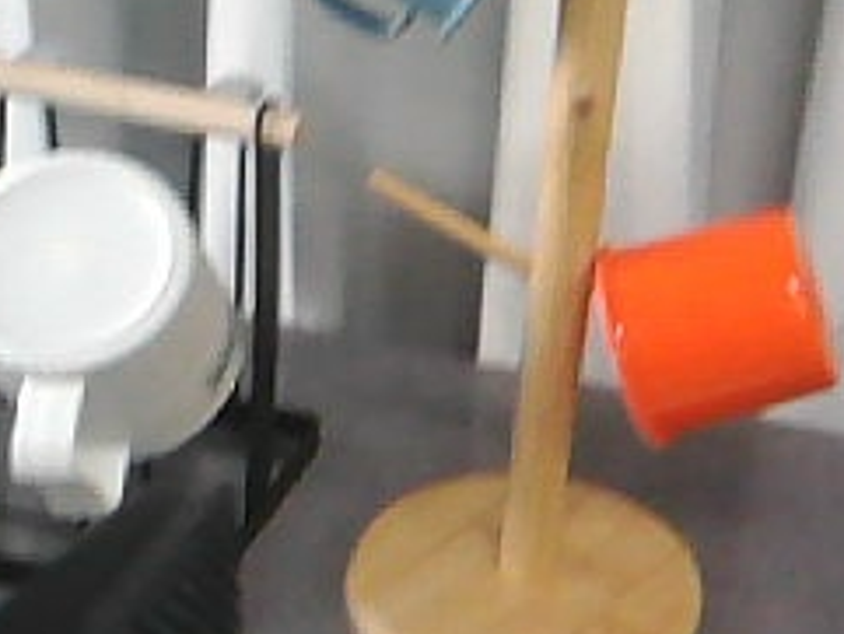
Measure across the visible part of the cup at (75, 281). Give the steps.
Physical size ≈ 10.6 cm
Opposite edges: (23, 163), (150, 452)
Apparent size = √((150 − 23)² + (452 − 163)²) = 316 px
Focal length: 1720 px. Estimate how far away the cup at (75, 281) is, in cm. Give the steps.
Depth = focal length × physical size ÷ apparent size = 1720 × 10.6 ÷ 316 = 57.7 cm
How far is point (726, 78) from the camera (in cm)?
74.8
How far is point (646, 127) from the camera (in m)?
0.74
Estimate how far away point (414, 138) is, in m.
0.80
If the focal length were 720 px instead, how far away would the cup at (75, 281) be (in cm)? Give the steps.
Depth = focal length × physical size ÷ apparent size = 720 × 10.6 ÷ 316 = 24.2 cm
